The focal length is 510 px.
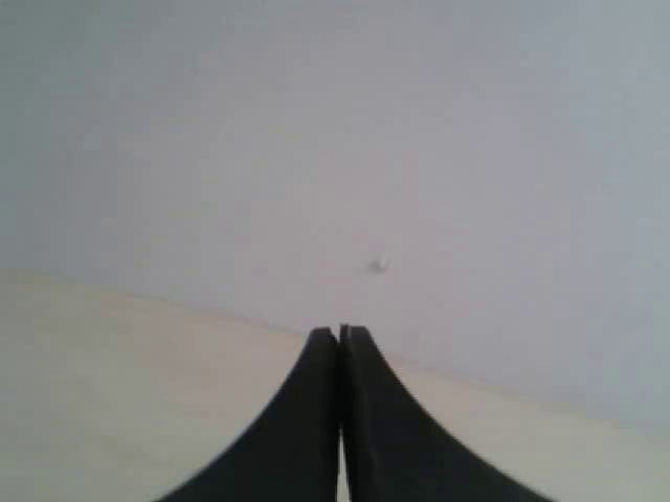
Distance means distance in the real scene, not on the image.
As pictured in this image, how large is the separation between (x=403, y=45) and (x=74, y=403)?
51.3cm

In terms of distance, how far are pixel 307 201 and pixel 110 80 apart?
0.282 m

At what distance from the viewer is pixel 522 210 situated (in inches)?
26.98

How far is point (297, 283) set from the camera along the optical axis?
2.351ft

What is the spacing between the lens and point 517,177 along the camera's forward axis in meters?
0.671

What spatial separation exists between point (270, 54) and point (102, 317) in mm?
371

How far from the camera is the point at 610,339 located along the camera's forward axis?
2.442ft

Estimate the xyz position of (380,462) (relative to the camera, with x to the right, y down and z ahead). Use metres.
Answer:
(0.006, 0.030, 0.066)

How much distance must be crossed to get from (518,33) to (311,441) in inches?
25.38

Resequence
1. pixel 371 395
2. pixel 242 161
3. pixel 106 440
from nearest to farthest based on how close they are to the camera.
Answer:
pixel 371 395
pixel 106 440
pixel 242 161

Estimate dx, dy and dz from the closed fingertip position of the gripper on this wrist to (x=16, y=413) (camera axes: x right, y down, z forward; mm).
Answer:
(-262, 121, 308)

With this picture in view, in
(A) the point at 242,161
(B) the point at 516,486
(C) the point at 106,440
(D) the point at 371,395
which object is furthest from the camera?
(A) the point at 242,161

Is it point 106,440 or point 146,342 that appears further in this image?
point 146,342

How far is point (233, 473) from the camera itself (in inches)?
2.56

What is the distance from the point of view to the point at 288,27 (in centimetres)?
61.5

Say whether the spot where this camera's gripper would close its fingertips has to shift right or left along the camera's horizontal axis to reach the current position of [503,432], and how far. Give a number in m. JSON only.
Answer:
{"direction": "right", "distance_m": 0.197}

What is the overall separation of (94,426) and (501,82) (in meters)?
0.569

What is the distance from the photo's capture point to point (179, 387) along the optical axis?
521 millimetres

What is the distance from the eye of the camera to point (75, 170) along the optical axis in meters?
0.667

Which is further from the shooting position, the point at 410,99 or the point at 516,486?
the point at 410,99

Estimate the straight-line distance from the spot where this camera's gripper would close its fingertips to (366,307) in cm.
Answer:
61.6

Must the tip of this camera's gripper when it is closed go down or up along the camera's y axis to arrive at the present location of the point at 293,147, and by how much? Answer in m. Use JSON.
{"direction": "up", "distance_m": 0.134}

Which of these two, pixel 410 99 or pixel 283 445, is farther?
pixel 410 99

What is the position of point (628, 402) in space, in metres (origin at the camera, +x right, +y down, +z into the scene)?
(0.441, 0.260, 0.776)

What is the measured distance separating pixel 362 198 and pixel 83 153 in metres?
0.362

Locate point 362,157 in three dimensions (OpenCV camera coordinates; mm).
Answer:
(39, -91, 663)

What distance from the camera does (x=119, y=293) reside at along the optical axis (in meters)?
0.683
